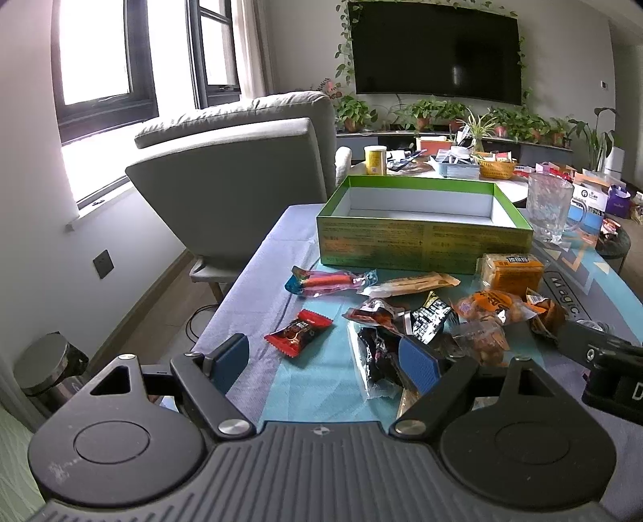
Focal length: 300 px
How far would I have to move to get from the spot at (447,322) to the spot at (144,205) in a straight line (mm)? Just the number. 1352
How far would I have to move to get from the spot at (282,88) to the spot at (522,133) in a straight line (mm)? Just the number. 2253
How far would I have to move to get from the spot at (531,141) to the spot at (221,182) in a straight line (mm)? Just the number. 2742
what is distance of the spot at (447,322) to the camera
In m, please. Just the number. 0.238
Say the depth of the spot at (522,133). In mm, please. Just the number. 2093
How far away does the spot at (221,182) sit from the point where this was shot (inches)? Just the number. 29.6
